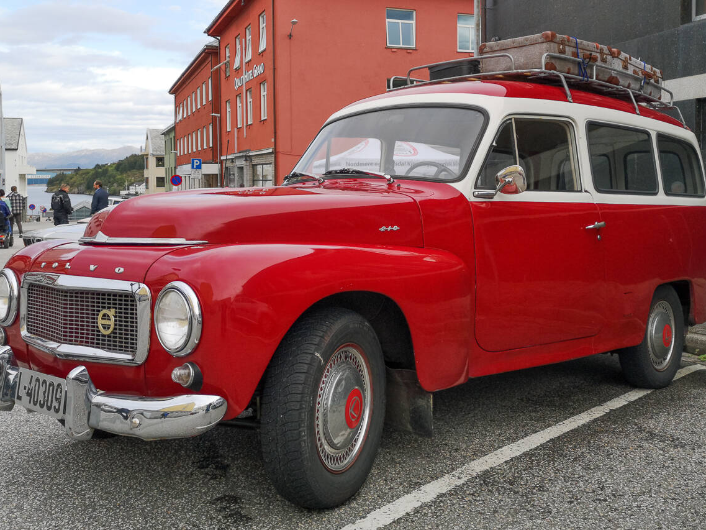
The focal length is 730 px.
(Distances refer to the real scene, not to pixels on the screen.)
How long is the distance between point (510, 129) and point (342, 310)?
67.3 inches

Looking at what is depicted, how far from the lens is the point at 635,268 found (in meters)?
4.91

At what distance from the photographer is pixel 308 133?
30238 millimetres

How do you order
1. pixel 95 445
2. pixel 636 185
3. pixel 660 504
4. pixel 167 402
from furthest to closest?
pixel 636 185 > pixel 95 445 > pixel 660 504 > pixel 167 402

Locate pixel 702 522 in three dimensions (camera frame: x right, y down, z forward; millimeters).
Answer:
(1473, 1085, 3058)

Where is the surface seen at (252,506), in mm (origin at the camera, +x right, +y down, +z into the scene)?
(-436, 1044, 3180)

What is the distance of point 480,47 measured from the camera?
5.27 meters

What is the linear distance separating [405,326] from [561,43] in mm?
2376

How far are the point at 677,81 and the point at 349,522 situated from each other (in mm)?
11308

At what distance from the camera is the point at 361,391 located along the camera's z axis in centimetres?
329

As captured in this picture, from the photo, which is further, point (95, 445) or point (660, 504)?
point (95, 445)

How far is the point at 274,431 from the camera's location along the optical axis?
9.56ft

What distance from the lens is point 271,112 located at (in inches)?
1201

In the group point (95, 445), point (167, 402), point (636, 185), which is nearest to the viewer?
point (167, 402)

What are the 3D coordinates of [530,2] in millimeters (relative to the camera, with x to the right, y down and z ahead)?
(3736, -5526, 15331)

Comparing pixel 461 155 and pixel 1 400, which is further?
pixel 461 155

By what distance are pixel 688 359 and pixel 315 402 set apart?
477 centimetres

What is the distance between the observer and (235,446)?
3.96 metres

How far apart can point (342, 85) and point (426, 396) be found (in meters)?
27.7

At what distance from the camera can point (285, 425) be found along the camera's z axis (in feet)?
9.51

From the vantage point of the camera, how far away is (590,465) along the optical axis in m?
3.72

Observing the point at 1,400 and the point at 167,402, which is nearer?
the point at 167,402

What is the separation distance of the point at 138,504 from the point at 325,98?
28.0 m
